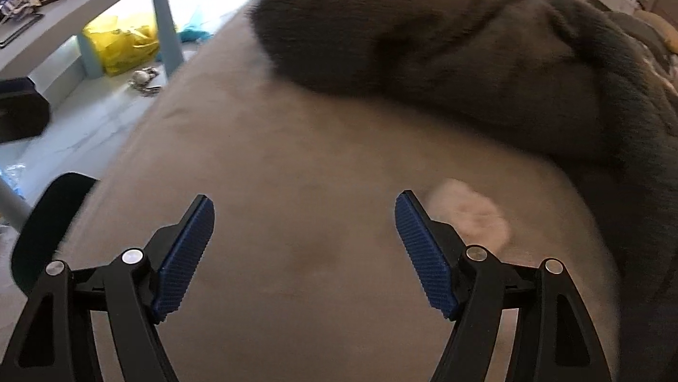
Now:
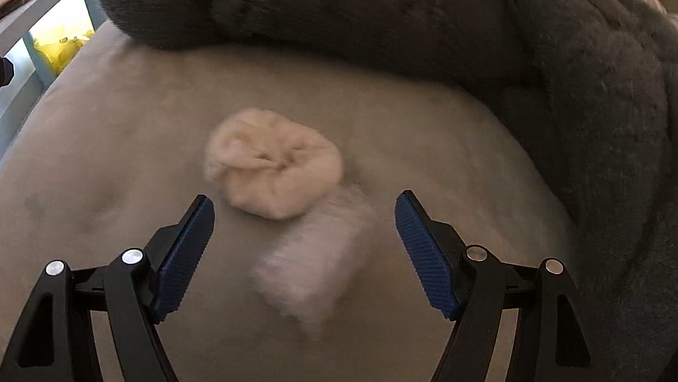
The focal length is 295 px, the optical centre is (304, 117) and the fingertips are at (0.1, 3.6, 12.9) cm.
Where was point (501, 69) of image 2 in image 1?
[589, 153]
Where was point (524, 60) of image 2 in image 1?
[606, 149]
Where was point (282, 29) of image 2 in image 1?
[457, 102]
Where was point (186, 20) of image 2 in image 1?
[357, 71]
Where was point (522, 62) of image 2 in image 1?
[605, 150]
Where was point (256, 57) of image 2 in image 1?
[410, 116]
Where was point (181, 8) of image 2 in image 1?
[363, 61]
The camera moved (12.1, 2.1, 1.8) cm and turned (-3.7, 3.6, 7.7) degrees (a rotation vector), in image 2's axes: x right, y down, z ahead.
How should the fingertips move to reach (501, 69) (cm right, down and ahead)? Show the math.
Match in image 1: (589, 153)
Lens distortion: too large to triangulate
Estimated depth ≈ 18.3 cm
Right of the camera ≈ 14.8 cm
Down from the camera ≈ -3.6 cm
From the fingertips = (right, down, depth) − fingertips = (14.8, -3.6, 18.3) − (0.1, 3.6, 12.9) = (14.7, -7.2, 5.4) cm
Is that point where the fingertips would close? no
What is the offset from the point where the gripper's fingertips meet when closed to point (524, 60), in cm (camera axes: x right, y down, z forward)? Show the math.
Match in image 1: (606, 149)
Lens distortion: too large to triangulate
Estimated depth ≈ 16.6 cm
Right of the camera ≈ 15.8 cm
Down from the camera ≈ -4.1 cm
From the fingertips = (right, down, depth) − fingertips = (15.8, -4.1, 16.6) − (0.1, 3.6, 12.9) = (15.7, -7.7, 3.7) cm
Is that point where the fingertips would close? no
